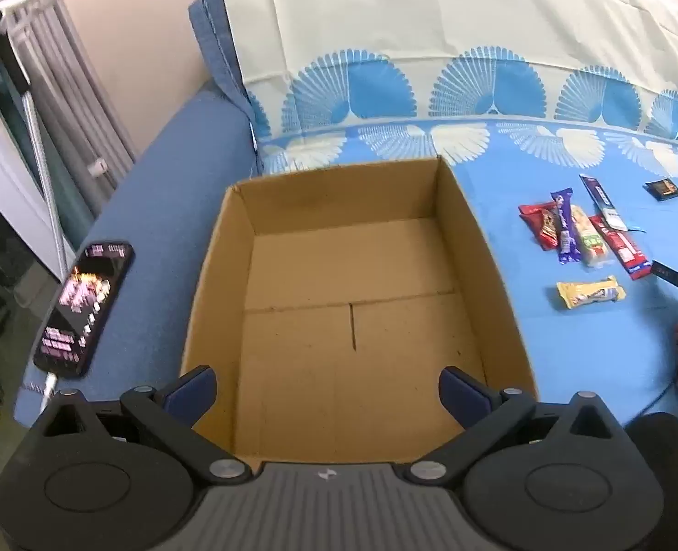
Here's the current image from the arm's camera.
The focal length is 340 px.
Operator: Of pixel x=387, y=445 and pixel x=199, y=127, which sits deeper in the scene?
Robot: pixel x=199, y=127
Operator: Distance of pixel x=216, y=255 relative to pixel x=410, y=455? Measure in inches. Round it. Leave out the unit.
Robot: 11
Operator: how far away is pixel x=218, y=28 from the camera in this shot
Measure in inches. Round it. Leave out the unit.
Robot: 20
Operator: what depth is pixel x=403, y=55 at
Measure in inches. Round it. Leave out the unit.
Robot: 22
Operator: Please report the distance between the lens and pixel x=203, y=460. Measure in inches. Round it. Leave out the unit.
Robot: 2
